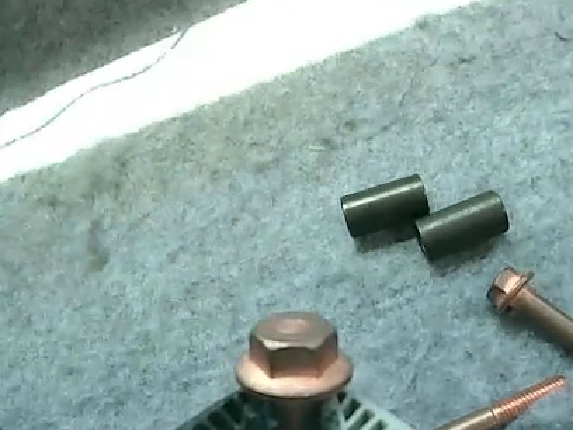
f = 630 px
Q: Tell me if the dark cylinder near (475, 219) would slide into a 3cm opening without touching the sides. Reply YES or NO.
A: YES
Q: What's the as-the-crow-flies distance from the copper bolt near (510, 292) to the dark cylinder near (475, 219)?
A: Around 3.3cm, point to point.
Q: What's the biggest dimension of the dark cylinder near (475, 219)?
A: About 3.5cm, I think.
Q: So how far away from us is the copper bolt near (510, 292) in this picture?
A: Estimated at 23.3cm.
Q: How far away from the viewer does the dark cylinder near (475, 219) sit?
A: 24.7cm or so.
